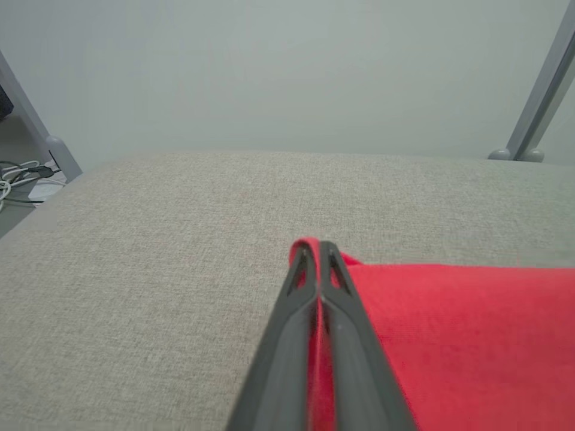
Q1. I'd like the distance from the camera to the surface at (421, 143). Report lengths in m.
A1. 0.573

Q2. how far the surface at (465, 30) from the surface at (421, 143)
Report lengths in m.
A2. 0.200

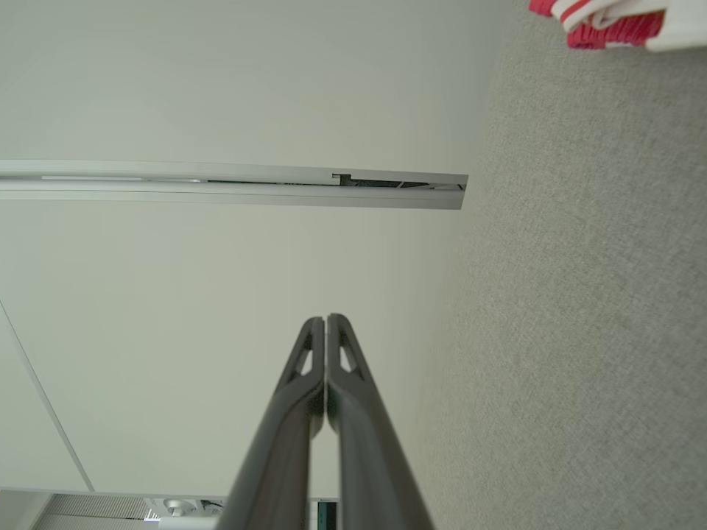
Q3. I'd like the distance from the camera to the surface at (602, 92). Report lengths in m.
A3. 0.190

Q4. how far the surface at (602, 92) from the surface at (683, 447)
Report lengths in m.
A4. 0.162

